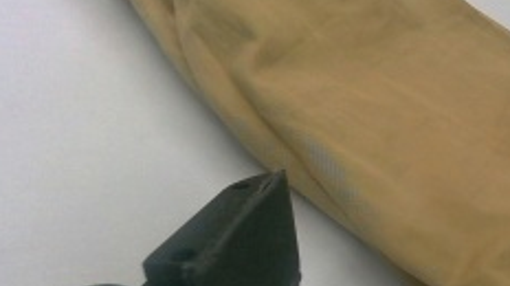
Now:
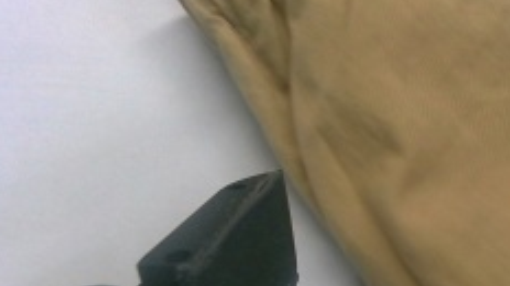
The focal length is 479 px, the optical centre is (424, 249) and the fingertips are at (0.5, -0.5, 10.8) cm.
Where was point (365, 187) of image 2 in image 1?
[231, 67]
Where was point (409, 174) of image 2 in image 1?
[263, 55]
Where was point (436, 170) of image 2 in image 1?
[289, 56]
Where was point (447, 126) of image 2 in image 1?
[298, 26]
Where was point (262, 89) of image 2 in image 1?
[155, 10]
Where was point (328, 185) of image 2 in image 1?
[204, 70]
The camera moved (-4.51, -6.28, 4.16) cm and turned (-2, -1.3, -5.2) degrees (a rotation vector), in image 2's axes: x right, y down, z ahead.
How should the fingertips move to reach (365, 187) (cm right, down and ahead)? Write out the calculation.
In image 1: (231, 67)
Lens distortion: small
Without the rotation = (231, 67) rotated by (2, 1.3, 5.2) degrees = (259, 33)
Parallax in y = 33 − 187 = -154 px
Pixels from centre = 33 − 249 = -216 px
Depth = (focal length × move down − pixels from centre × move ahead) / parallax = (479 × (-6.28) − (-216) × 4.16) / (-154) = (-3008.12 − (-898.56)) / (-154) = -2109.56 / (-154) = 13.7 cm
Right of the camera = (x − centre x) × depth / focal length = (365 − 424) × 13.7 / 479 = -1.7 cm
Down from the camera = (y − centre y) × depth / focal length = (187 − 249) × 13.7 / 479 = -1.8 cm
Offset = (right, down, depth) − fingertips = (-1.7, -1.8, 13.7) − (0.5, -0.5, 10.8) = (-2.2, -1.3, 2.9) cm
Is that point where the fingertips would close? no
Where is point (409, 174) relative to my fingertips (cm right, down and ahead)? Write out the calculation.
In image 1: (263, 55)
Lens distortion: small
Without the rotation = (263, 55) rotated by (2, 1.3, 5.2) degrees = (292, 23)
Parallax in y = 23 − 174 = -151 px
Pixels from centre = 23 − 249 = -226 px
Depth = (focal length × move down − pixels from centre × move ahead) / parallax = (479 × (-6.28) − (-226) × 4.16) / (-151) = (-3008.12 − (-940.16)) / (-151) = -2067.96 / (-151) = 13.7 cm
Right of the camera = (x − centre x) × depth / focal length = (409 − 424) × 13.7 / 479 = -0.4 cm
Down from the camera = (y − centre y) × depth / focal length = (174 − 249) × 13.7 / 479 = -2.1 cm
Offset = (right, down, depth) − fingertips = (-0.4, -2.1, 13.7) − (0.5, -0.5, 10.8) = (-0.9, -1.6, 2.9) cm
Is that point where the fingertips would close? no
